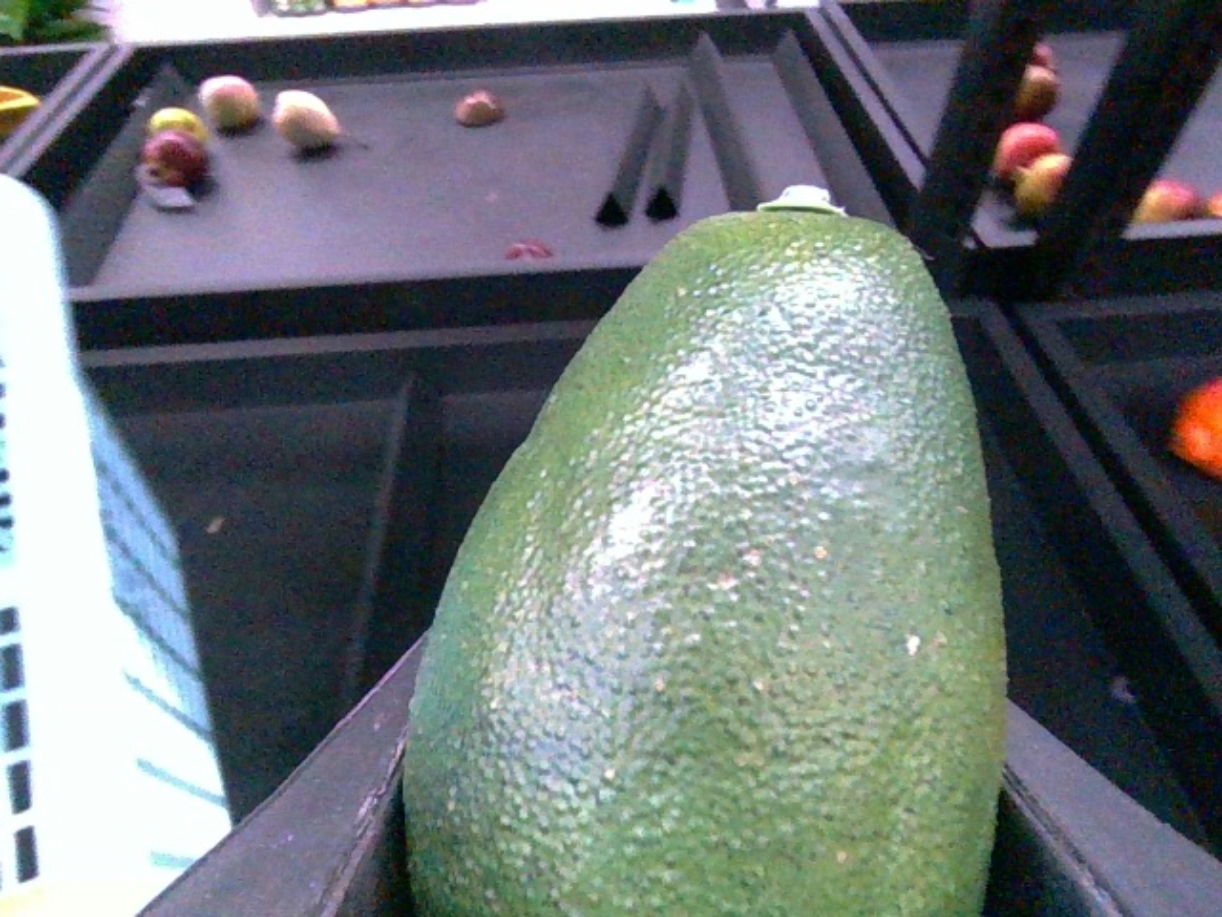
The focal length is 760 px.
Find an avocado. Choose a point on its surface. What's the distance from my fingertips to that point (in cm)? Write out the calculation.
Where the fingertips would meet: at (671, 638), depth ≈ 10.0 cm
Avocado: at (726, 574), depth ≈ 6.0 cm
Ahead = object depth - fingertip depth = 6.0 - 10.0 = -4.0 cm
Right of the fingertips ≈ 0.1 cm
Down from the fingertips ≈ -1.4 cm
Straight-line distance = √(ahead² + right² + down²) = √((-4.0)² + 0.1² + (-1.4)²) = 4.2 cm
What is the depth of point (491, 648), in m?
0.063
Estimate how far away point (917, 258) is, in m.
0.084
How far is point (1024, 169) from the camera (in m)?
0.970
